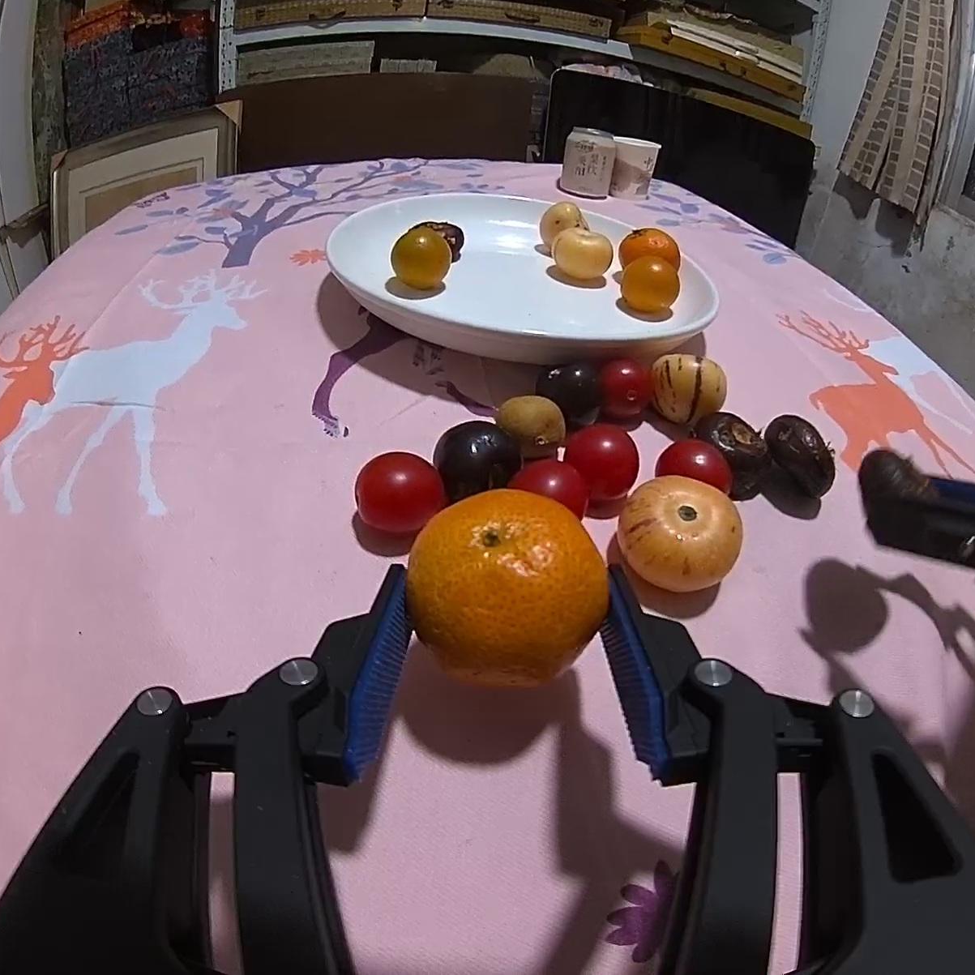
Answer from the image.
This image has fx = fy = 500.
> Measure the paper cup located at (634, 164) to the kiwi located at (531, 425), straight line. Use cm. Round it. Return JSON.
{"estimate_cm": 55}
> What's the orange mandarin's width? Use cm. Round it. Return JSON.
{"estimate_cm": 4}
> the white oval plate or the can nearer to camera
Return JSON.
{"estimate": "white oval plate"}
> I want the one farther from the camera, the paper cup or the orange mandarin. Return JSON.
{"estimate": "paper cup"}
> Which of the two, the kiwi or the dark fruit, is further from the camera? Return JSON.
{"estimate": "kiwi"}
